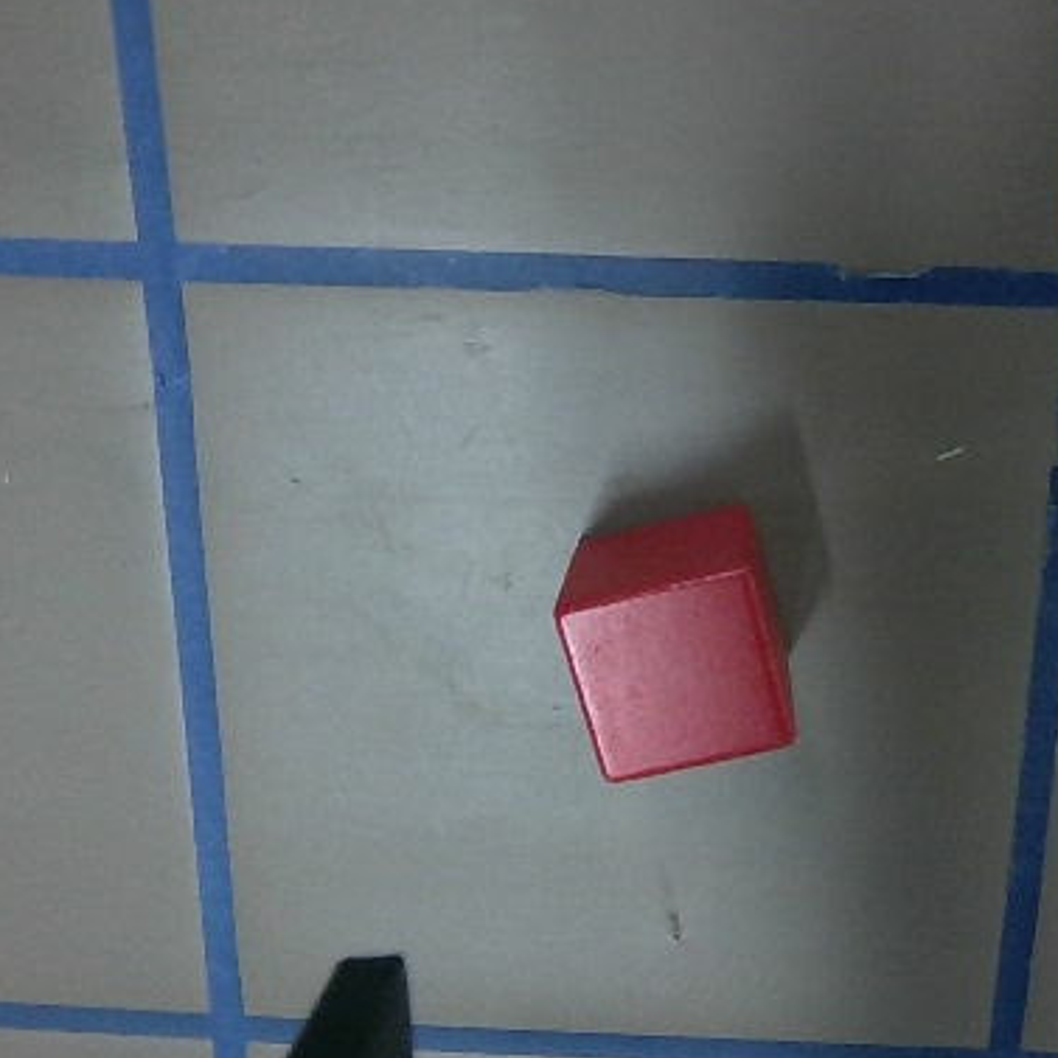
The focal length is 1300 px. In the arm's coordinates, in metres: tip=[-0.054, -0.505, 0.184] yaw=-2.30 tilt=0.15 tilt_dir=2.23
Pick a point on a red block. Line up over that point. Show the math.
Red block: at (666, 604)
Spot straight below the gripper: (768, 581)
Gap right in the picture ≈ -0.024 m
Gap up in the picture ≈ -0.003 m
Picture right, in the arm's axes = (cos(yaw), sin(yaw)) = (cos(-2.30), sin(-2.30)) = (-0.666, -0.746)
Picture up, in the arm's axes = (-sin(yaw), cos(yaw)) = (0.746, -0.666)
Move = gap right × picture right + gap up × picture up = -0.024 × (-0.666, -0.746) + (-0.003) × (0.746, -0.666) = (0.014, 0.020) m
New position = tip + move = (-0.054, -0.505) + (0.014, 0.020) = (-0.040, -0.485) m
Distance to move = √(0.014² + 0.020²) = 0.024 m
Lined up already (within 0.02 m)? 0.024 ≥ 0.02, so no
